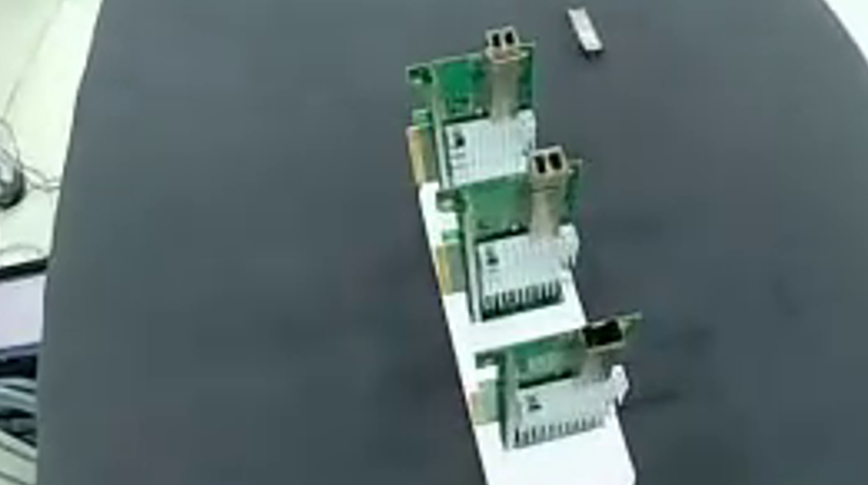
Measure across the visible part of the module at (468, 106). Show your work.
Actual size ~ 6.4 cm
Edges: (415, 109), (534, 104)
Size in the image = sqrt((534 - 415)**2 + (109 - 104)**2) = 119 px
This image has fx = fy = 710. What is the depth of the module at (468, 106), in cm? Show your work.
Distance = focal length * actual size / size in the image = 710 * 6.4 / 119 = 38.2 cm
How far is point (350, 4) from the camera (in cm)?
55.9
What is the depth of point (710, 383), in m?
0.405
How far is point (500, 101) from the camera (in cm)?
35.3
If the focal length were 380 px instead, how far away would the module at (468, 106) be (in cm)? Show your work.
Distance = focal length * actual size / size in the image = 380 * 6.4 / 119 = 20.4 cm
